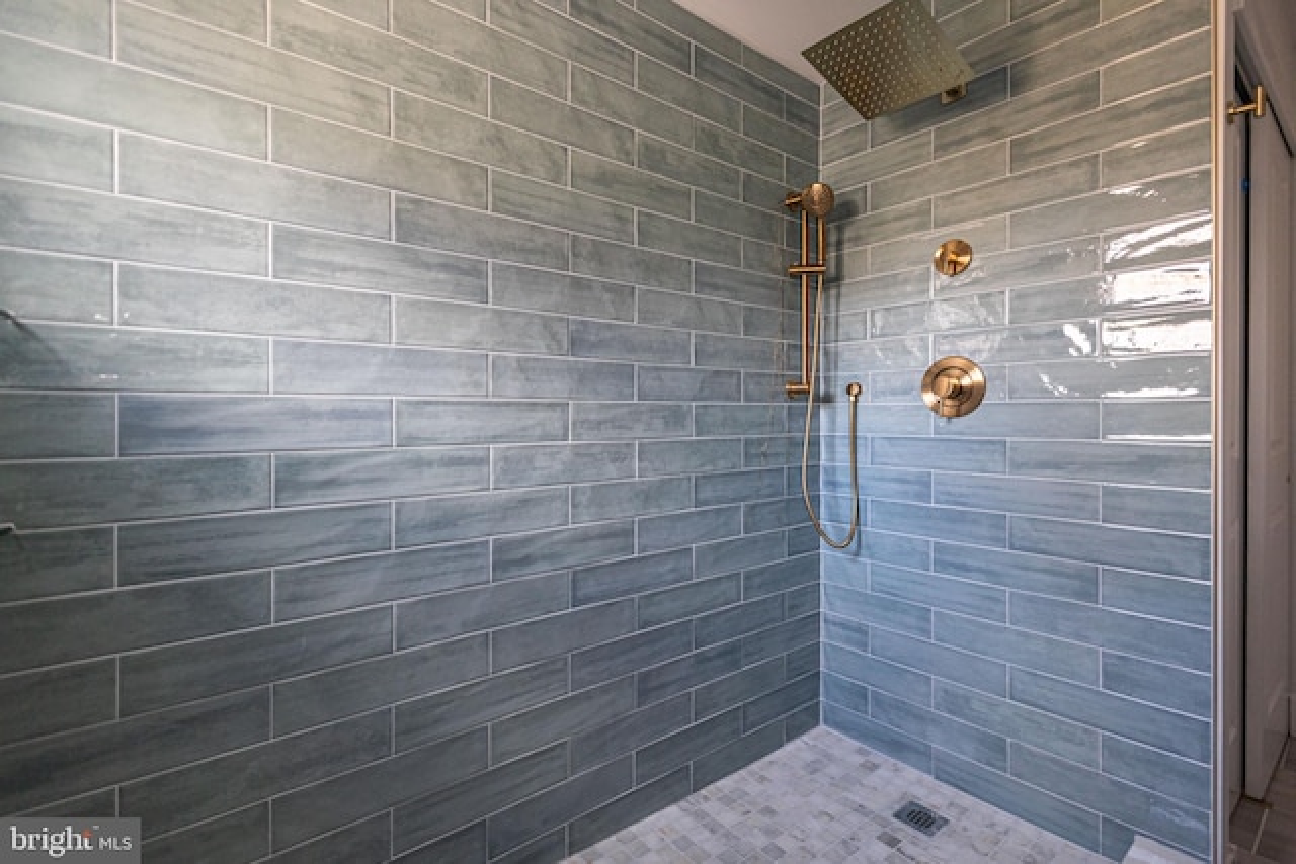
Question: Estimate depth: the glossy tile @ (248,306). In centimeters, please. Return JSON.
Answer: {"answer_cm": 115.8}

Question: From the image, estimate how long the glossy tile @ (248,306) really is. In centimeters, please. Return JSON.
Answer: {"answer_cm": 43.8}

